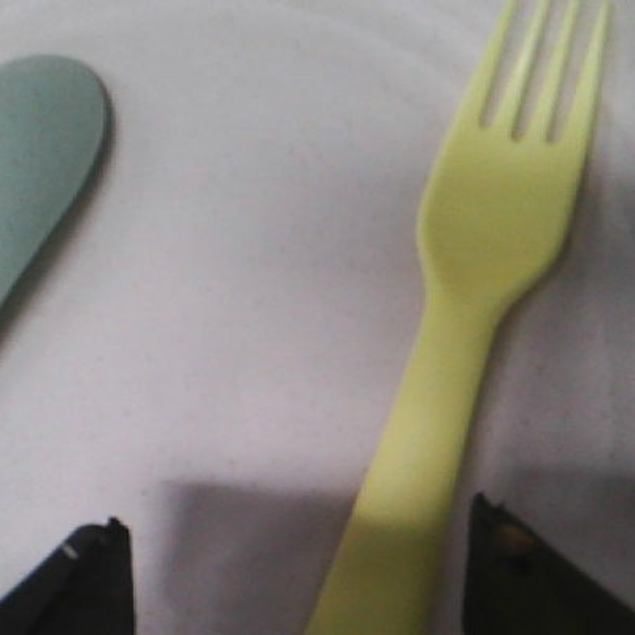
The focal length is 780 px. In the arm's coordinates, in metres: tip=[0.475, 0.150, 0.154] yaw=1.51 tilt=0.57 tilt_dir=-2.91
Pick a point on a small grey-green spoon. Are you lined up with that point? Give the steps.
Small grey-green spoon: pixel (0, 165)
Spot straight below the gripper: (319, 567)
Gap right in the image ≈ -0.056 m
Gap up in the image ≈ 0.074 m
Image right, in the arm's axes = (cos(yaw), sin(yaw)) = (cos(1.51), sin(1.51)) = (0.061, 0.998)
Image up, in the arm's axes = (-sin(yaw), cos(yaw)) = (-0.998, 0.061)
Move = gap right · image right + gap up · image up = -0.056 · (0.061, 0.998) + 0.074 · (-0.998, 0.061) = (-0.077, -0.051) m
Goal = tip + move = (0.475, 0.150) + (-0.077, -0.051) = (0.398, 0.099) m
Distance to move = √((-0.077)² + (-0.051)²) = 0.092 m
Lined up (within 0.02 m)? 0.092 ≥ 0.02, so no
